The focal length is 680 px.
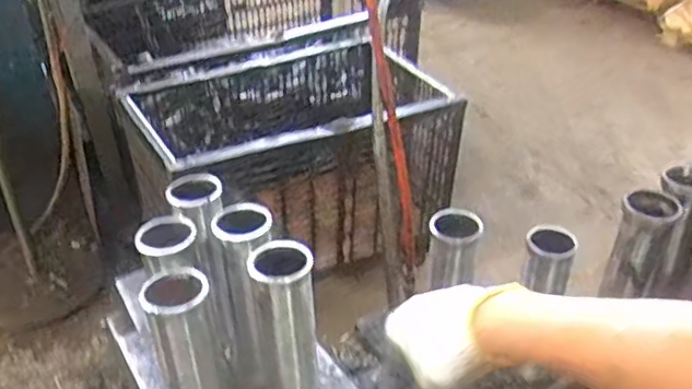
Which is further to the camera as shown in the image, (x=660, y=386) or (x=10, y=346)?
(x=10, y=346)

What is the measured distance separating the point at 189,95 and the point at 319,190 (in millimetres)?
506

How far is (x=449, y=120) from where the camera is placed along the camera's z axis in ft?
5.951

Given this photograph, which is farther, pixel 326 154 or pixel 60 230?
pixel 60 230

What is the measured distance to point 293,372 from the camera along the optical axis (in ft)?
1.893

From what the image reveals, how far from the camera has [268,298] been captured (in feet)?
1.771

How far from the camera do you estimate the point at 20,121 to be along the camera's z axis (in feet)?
6.754

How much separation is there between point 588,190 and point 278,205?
47.79 inches

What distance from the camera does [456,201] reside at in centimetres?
270.5

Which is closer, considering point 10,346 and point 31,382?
point 31,382

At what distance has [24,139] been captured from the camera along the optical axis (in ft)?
6.709

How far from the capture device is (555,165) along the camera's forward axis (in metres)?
2.578

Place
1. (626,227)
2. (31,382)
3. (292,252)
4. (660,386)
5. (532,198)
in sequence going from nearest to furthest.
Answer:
(660,386), (292,252), (626,227), (31,382), (532,198)

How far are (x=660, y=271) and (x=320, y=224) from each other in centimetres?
115.5

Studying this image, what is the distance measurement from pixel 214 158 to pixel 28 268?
81.5 cm

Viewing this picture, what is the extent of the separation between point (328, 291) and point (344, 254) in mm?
175

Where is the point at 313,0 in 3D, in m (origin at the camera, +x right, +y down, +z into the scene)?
(-0.127, -0.743, 2.635)

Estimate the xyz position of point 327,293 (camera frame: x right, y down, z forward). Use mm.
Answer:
(-57, 302, 2054)

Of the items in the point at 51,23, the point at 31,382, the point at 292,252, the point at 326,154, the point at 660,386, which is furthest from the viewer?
the point at 51,23

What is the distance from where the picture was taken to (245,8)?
8.751ft

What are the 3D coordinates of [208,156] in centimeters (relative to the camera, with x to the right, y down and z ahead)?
(-33.3, -9.1, 163.5)

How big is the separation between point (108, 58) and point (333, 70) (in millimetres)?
685

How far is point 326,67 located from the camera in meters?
2.153
